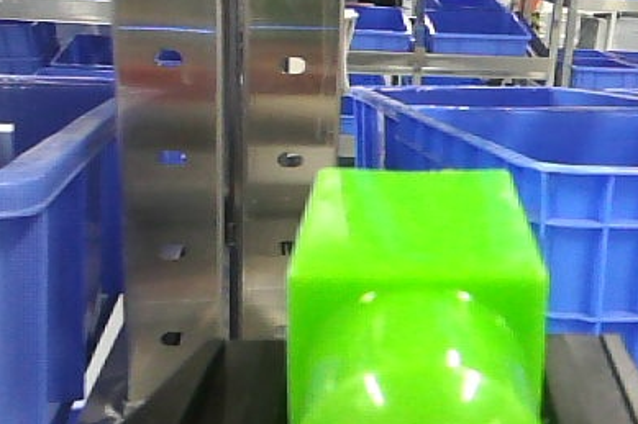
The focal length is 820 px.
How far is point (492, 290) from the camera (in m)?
0.090
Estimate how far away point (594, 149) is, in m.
0.831
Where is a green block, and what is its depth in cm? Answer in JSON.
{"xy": [417, 346], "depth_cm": 8.3}
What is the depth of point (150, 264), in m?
0.399
